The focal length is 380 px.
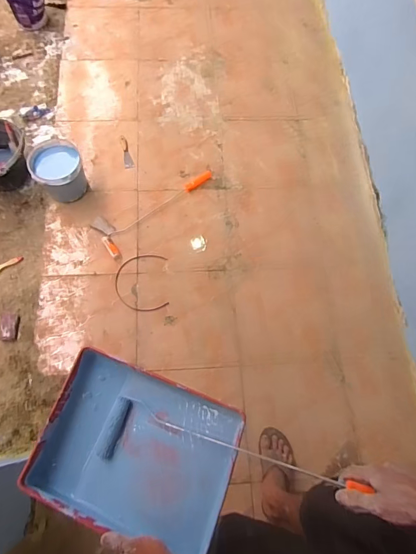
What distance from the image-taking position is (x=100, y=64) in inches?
78.94

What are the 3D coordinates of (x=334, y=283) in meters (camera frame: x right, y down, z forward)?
(0.552, 0.028, 1.638)

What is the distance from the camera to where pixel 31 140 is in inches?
68.35

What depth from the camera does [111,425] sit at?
75.8 cm

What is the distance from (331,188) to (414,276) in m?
0.545

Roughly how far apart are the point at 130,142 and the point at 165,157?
18.8 cm

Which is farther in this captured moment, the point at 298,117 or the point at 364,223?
the point at 298,117

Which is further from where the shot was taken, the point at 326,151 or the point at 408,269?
the point at 326,151

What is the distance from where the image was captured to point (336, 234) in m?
1.694

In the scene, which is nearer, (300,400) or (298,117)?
(300,400)

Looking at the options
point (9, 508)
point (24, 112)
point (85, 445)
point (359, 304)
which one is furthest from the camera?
point (24, 112)

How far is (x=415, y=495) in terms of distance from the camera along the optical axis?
0.524 m

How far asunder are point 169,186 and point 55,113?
705 millimetres

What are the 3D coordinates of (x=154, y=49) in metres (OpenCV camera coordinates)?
(-0.295, -1.248, 2.066)

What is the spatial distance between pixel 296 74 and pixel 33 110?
133.8 centimetres

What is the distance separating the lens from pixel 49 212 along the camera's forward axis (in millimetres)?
1673

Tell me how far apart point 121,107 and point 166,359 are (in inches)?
50.08

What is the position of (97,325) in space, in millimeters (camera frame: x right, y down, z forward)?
(-451, 198, 1526)

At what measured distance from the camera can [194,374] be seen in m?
1.467

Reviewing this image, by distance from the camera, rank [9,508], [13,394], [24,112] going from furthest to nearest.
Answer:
[24,112] → [13,394] → [9,508]

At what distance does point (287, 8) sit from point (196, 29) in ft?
1.774

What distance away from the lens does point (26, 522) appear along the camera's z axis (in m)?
1.263

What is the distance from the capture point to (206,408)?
0.716 metres
